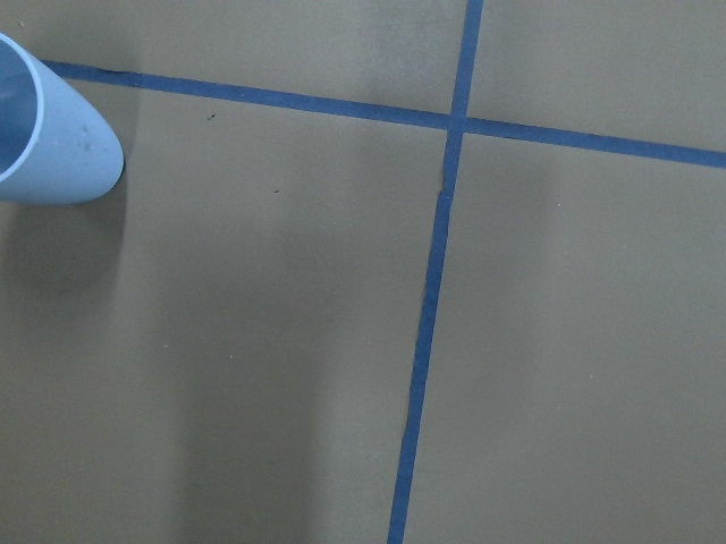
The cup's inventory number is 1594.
Q1. From this vantage point, how far off is the pale blue cup at pixel column 61, row 154? Round it. Don't use digits.
A1. Twenty-six centimetres

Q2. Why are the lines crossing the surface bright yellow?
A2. The lines are actually blue, not yellow.

Q3. At what distance from the camera does the surface at column 65, row 465 appear? Round it. Don't use digits.
A3. Thirty-five centimetres

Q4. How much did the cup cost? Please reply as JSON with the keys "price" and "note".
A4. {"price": null, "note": "The cup's price can't be told from the photo."}

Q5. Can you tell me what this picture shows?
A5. A light blue cup lies on its side at the upper left of a plain greyish surface crossed by dark blue lines.

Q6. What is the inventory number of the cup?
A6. It's 1594.

Q7. Compute the depth of the point at pixel column 227, row 384 in camera coordinates. Round it. Don't use digits.
A7. Thirty-four centimetres

